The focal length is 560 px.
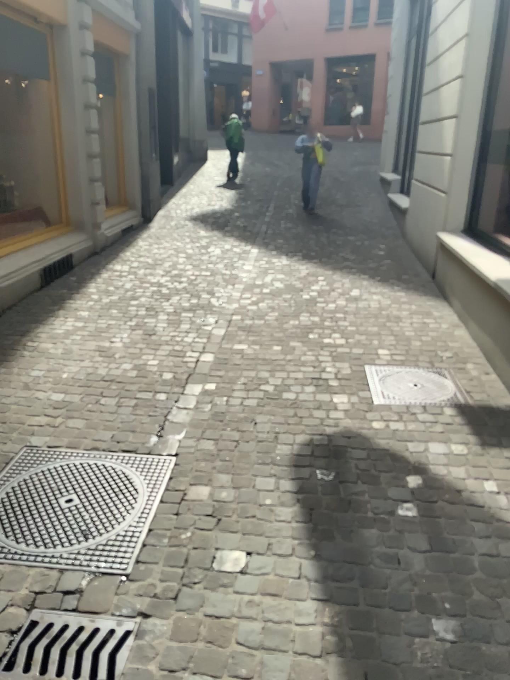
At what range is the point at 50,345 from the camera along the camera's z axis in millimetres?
4238

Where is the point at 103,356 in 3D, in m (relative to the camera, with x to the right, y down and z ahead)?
(-1.11, 0.17, 4.10)

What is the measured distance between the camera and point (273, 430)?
10.3ft

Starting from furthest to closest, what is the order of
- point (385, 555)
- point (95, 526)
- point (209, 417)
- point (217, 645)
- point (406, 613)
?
point (209, 417)
point (95, 526)
point (385, 555)
point (406, 613)
point (217, 645)

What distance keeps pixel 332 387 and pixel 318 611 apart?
6.03ft

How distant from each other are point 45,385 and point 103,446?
88 cm

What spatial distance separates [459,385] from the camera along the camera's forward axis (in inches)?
144

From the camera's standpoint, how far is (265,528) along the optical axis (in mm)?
2355

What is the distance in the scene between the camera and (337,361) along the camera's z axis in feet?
13.3

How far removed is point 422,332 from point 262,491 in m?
2.51

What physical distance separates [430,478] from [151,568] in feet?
4.54

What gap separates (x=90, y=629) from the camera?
189 centimetres

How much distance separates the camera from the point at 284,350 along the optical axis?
14.0 feet

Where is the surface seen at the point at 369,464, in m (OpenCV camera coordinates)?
(0.58, 0.67, 2.81)

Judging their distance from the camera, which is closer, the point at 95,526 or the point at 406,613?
the point at 406,613

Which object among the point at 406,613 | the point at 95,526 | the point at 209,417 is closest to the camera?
the point at 406,613

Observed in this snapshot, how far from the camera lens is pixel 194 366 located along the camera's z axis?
157 inches

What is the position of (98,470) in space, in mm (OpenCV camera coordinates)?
(-777, 687, 2770)

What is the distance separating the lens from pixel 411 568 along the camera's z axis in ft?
7.00

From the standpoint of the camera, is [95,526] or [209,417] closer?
[95,526]

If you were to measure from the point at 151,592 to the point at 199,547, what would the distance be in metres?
0.28

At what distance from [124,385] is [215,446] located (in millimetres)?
967

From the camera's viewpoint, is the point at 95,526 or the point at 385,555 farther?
the point at 95,526
